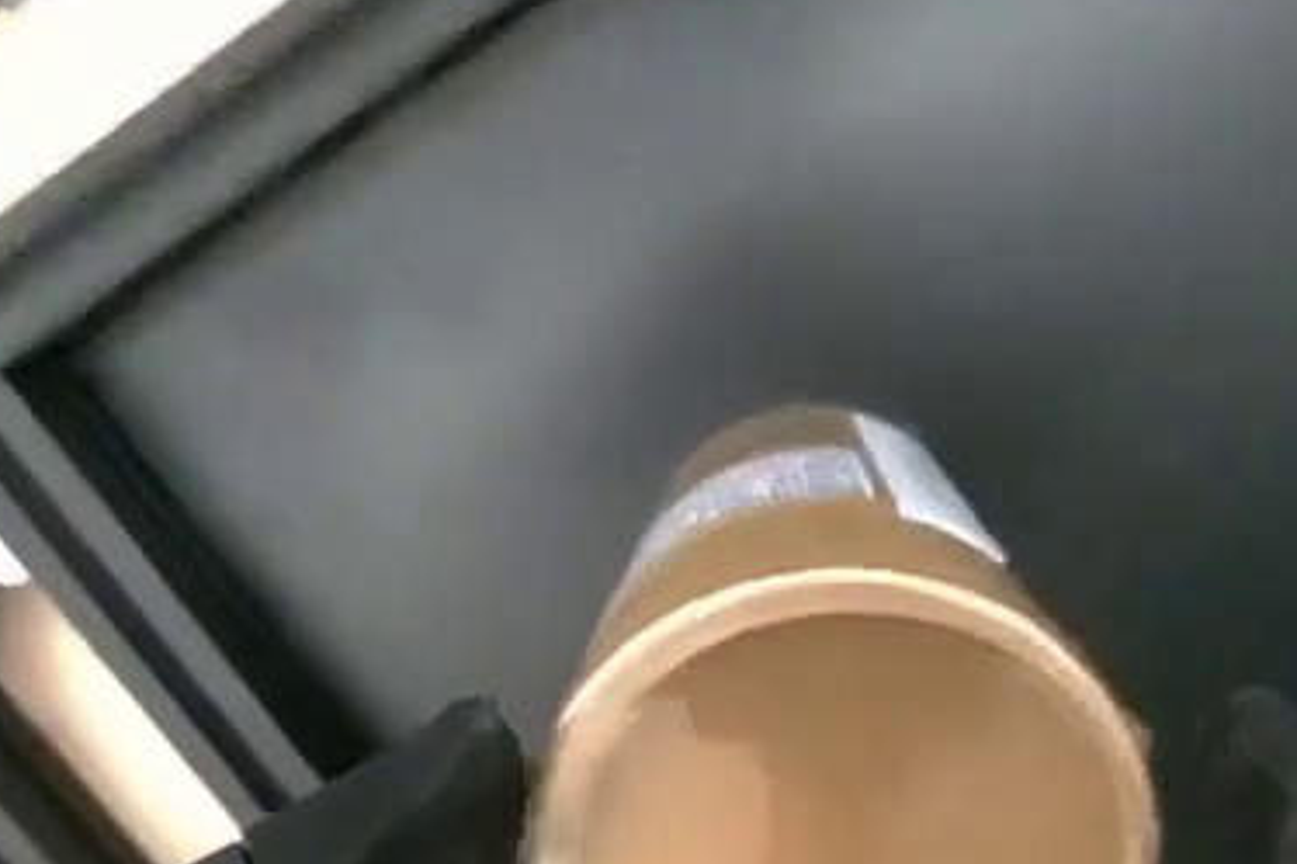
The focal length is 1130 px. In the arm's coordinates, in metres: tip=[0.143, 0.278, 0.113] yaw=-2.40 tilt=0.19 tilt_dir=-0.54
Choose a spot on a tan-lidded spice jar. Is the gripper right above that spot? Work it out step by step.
Tan-lidded spice jar: pixel (840, 827)
Spot straight below the gripper: (866, 757)
Gap right in the picture ≈ -0.002 m
Gap up in the picture ≈ -0.009 m
Picture right, in the arm's axes = (cos(yaw), sin(yaw)) = (cos(-2.40), sin(-2.40)) = (-0.737, -0.675)
Picture up, in the arm's axes = (-sin(yaw), cos(yaw)) = (0.675, -0.737)
Move = gap right × picture right + gap up × picture up = -0.002 × (-0.737, -0.675) + (-0.009) × (0.675, -0.737) = (-0.005, 0.008) m
Goal = tip + move = (0.143, 0.278) + (-0.005, 0.008) = (0.138, 0.286) m
Length of the move = √((-0.005)² + 0.008²) = 0.009 m
Lined up (within 0.02 m)? 0.009 < 0.02, so yes
